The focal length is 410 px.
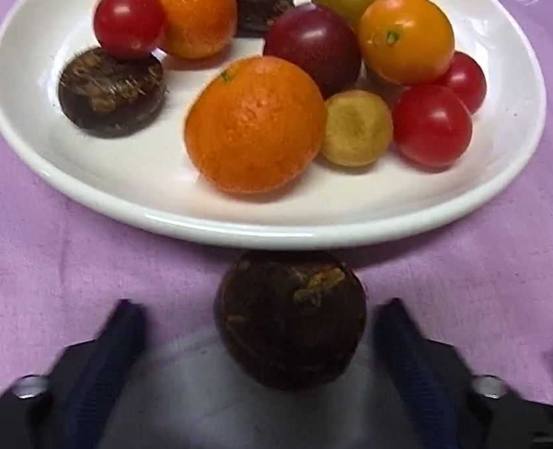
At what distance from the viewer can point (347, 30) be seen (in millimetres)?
135

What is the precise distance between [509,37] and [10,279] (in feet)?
0.810

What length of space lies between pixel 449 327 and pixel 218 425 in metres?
0.078

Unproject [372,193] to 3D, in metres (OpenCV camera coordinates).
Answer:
(0.033, -0.011, 0.137)

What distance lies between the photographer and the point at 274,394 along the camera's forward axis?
0.111 meters

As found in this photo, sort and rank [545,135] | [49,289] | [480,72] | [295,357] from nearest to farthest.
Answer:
[295,357]
[49,289]
[480,72]
[545,135]

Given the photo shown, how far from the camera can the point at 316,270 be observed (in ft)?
0.363

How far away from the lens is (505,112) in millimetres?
146

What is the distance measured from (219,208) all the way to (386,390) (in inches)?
3.02

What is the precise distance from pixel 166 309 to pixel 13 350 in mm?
56

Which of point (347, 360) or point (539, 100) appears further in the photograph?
point (539, 100)

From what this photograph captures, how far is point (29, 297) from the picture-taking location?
4.66 inches

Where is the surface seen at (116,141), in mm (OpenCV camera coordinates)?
(-60, -31, 140)

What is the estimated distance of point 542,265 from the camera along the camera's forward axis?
0.134 m

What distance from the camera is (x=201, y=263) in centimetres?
12.9

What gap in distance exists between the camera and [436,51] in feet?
0.391

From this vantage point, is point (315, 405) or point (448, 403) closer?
point (448, 403)

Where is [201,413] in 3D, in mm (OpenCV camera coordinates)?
(-21, 55, 107)

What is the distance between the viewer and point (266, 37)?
0.139m

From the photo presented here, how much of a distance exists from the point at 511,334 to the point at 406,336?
0.174 ft

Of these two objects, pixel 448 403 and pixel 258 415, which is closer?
pixel 448 403

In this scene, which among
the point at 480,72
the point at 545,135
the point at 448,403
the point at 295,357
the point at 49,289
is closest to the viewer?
the point at 448,403

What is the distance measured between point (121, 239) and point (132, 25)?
0.075 meters
